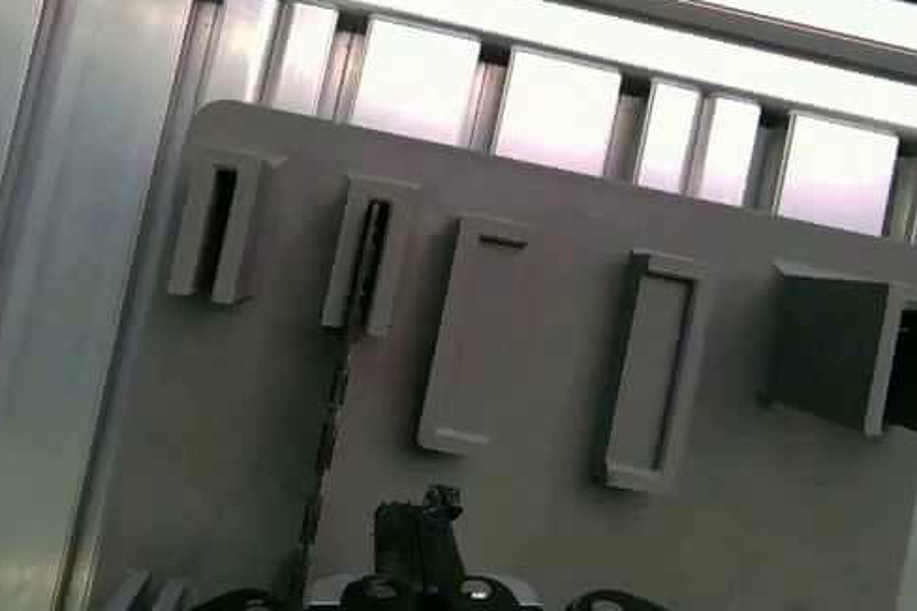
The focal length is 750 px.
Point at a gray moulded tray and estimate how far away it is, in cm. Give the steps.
Location: (602, 356)
Edge pixels: (148, 338), (913, 496)
Apparent size = sqrt((913 - 148)^2 + (496 - 338)^2) = 781 px
Actual size: about 20.6 cm
Distance from the camera = focal length * actual size / apparent size = 750 * 20.6 / 781 = 19.8 cm
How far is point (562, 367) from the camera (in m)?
0.193
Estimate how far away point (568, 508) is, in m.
0.193
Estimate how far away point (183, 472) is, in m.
0.192
